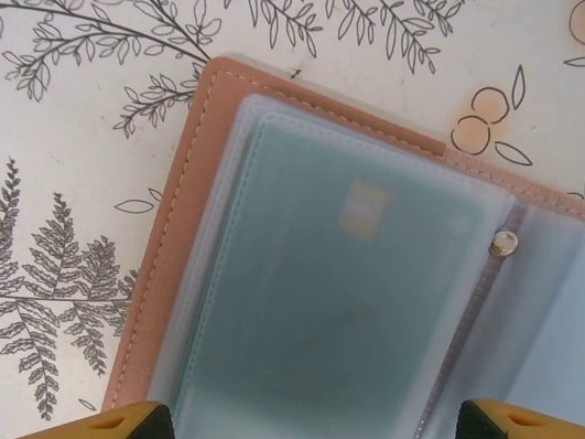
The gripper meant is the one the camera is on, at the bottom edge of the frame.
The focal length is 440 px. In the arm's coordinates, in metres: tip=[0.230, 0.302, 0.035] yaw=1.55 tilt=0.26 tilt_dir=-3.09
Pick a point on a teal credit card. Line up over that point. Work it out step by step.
Teal credit card: pixel (323, 332)
Where the gripper would land: (316, 391)
Offset right in the image ≈ 0.002 m
Offset up in the image ≈ 0.016 m
Image right, in the arm's axes = (cos(yaw), sin(yaw)) = (cos(1.55), sin(1.55)) = (0.021, 1.000)
Image up, in the arm's axes = (-sin(yaw), cos(yaw)) = (-1.000, 0.021)
Move = offset right × image right + offset up × image up = 0.002 × (0.021, 1.000) + 0.016 × (-1.000, 0.021) = (-0.016, 0.002) m
Goal = tip + move = (0.230, 0.302) + (-0.016, 0.002) = (0.214, 0.304) m
Distance to move = √((-0.016)² + 0.002²) = 0.016 m
Lined up before the move (within 0.02 m)? 0.016 < 0.02, so yes
